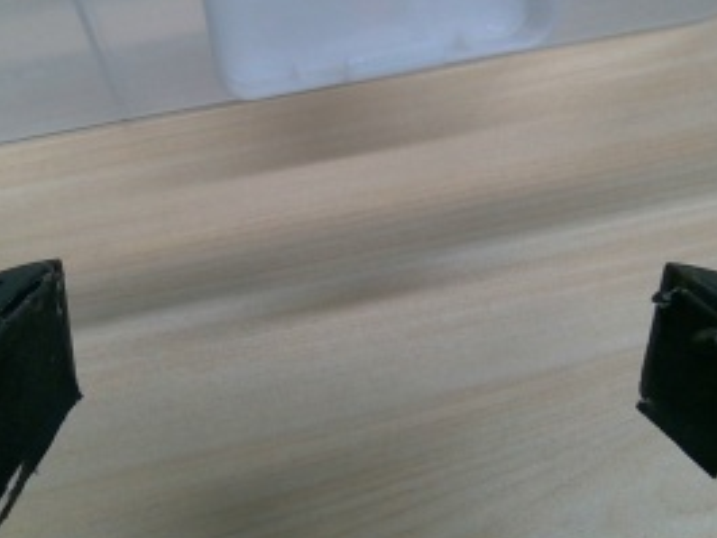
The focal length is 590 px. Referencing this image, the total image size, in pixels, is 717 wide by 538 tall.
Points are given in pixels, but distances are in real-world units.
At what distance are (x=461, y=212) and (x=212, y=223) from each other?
7.0cm

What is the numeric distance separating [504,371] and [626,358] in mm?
33

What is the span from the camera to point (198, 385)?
5.65 inches

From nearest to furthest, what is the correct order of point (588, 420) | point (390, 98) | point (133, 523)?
1. point (133, 523)
2. point (588, 420)
3. point (390, 98)

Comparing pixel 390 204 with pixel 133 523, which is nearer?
pixel 133 523

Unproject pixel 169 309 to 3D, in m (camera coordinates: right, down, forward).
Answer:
(-0.049, 0.011, 0.149)

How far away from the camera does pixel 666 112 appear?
19.0cm

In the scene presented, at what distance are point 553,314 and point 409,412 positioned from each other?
0.155 feet

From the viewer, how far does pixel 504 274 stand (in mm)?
164

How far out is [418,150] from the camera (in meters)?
0.175

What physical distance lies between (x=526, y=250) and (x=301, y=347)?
68mm

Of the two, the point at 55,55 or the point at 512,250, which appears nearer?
the point at 55,55

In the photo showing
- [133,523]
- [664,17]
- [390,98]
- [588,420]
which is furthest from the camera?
[664,17]

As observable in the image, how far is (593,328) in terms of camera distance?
6.34 inches

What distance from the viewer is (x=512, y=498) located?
0.143 m

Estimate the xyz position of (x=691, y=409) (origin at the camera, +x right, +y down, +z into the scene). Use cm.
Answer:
(4.6, 1.9, 8.6)

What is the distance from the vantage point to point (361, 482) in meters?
0.140

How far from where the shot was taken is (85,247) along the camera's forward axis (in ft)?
0.501

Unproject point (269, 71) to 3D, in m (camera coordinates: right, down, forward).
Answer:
(-0.018, -0.040, 0.115)

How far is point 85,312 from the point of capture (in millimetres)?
146

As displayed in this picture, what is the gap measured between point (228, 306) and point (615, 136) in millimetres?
127

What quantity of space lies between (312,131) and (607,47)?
103mm

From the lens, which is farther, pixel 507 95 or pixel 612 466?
pixel 507 95
